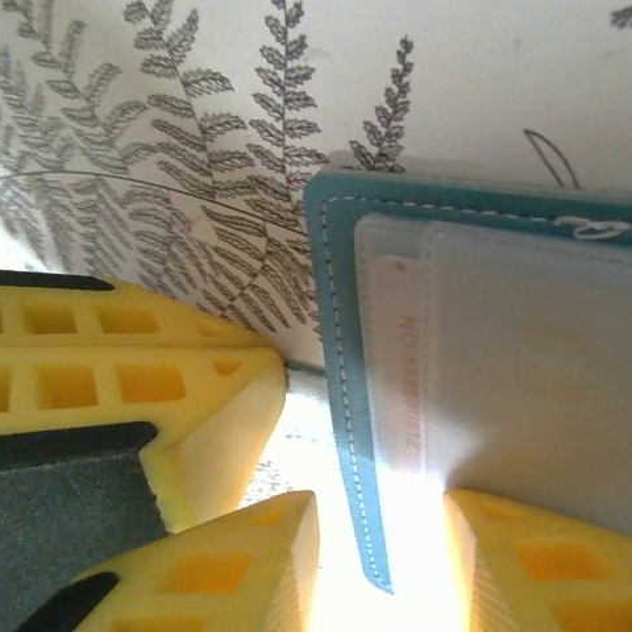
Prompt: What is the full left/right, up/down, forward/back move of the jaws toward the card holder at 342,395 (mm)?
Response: left: 8 mm, then up: 18 mm, then forward: 11 mm

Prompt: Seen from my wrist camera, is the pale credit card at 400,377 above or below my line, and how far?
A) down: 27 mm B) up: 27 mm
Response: B) up: 27 mm

